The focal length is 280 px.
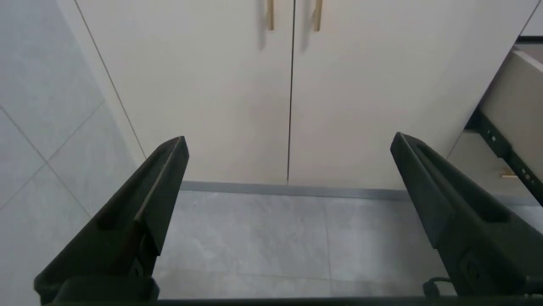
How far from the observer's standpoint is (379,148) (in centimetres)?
68.1

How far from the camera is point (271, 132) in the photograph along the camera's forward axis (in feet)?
2.194

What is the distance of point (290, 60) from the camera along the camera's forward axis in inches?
21.25

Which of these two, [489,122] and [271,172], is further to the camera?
[271,172]

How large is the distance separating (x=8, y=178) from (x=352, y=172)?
705 millimetres

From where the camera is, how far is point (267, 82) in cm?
57.6

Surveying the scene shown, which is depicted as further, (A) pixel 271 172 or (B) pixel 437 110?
(A) pixel 271 172

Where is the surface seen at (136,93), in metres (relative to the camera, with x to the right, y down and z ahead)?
(-0.303, -0.143, 0.616)

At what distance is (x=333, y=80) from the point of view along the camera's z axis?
563mm

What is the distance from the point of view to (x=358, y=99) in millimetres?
590

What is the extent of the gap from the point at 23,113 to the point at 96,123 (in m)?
0.165

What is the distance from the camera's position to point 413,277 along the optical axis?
0.710 metres

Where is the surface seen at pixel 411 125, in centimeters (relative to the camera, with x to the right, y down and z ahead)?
(31.7, -7.4, 62.5)

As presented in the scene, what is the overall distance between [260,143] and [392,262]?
47.6 centimetres

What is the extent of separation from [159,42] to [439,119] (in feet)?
2.000

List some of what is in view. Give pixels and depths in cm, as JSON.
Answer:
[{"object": "pale cabinet doors", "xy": [212, 85], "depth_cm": 58.9}]

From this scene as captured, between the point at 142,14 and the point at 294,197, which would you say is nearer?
the point at 142,14

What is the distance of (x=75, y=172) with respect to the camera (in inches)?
21.75
